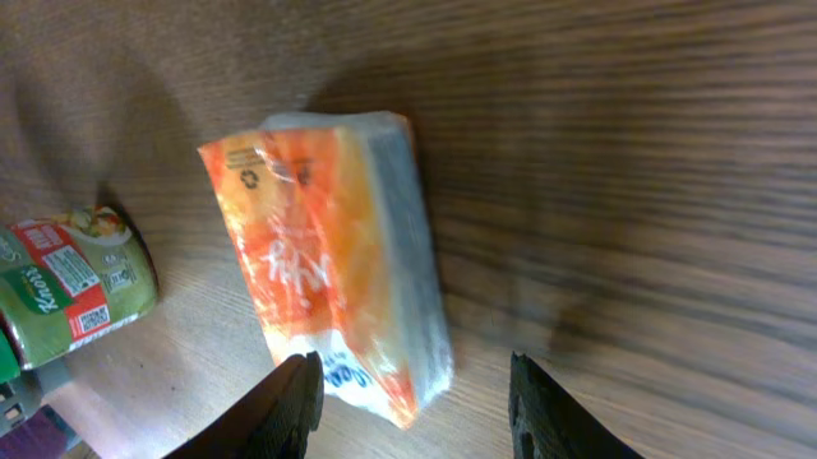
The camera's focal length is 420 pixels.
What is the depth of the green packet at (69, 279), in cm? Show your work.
Physical size ≈ 6.1 cm
Edge pixels: (42, 219), (96, 337)
Apparent size = √((96 − 42)² + (337 − 219)²) = 130 px
Distance = focal length × physical size / apparent size = 420 × 6.1 / 130 = 19.7 cm
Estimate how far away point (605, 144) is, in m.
0.076
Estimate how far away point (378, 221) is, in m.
0.085
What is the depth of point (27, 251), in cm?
17.9
